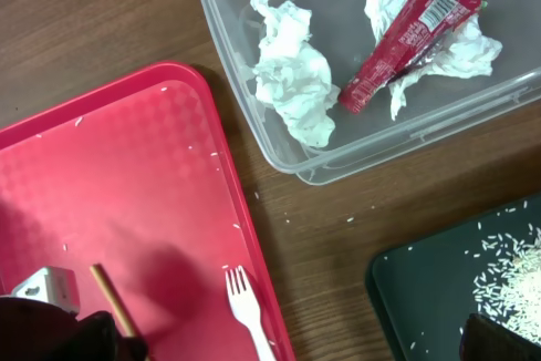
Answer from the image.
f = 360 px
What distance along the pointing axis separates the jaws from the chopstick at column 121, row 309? approximately 203 millimeters
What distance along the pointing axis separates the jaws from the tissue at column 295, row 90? approximately 233 millimeters
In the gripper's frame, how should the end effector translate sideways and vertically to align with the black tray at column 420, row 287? right 115 millimeters and down 130 millimeters
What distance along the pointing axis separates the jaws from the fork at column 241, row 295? approximately 192 millimeters
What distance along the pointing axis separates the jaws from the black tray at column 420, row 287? approximately 182 millimeters
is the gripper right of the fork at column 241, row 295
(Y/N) Y
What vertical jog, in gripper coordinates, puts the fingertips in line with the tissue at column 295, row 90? up 29 millimeters
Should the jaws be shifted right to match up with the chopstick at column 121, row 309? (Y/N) N
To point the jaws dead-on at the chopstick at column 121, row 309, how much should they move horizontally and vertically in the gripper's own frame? left 167 millimeters and down 176 millimeters
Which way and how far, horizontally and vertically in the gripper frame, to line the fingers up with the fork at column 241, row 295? left 45 millimeters and down 148 millimeters
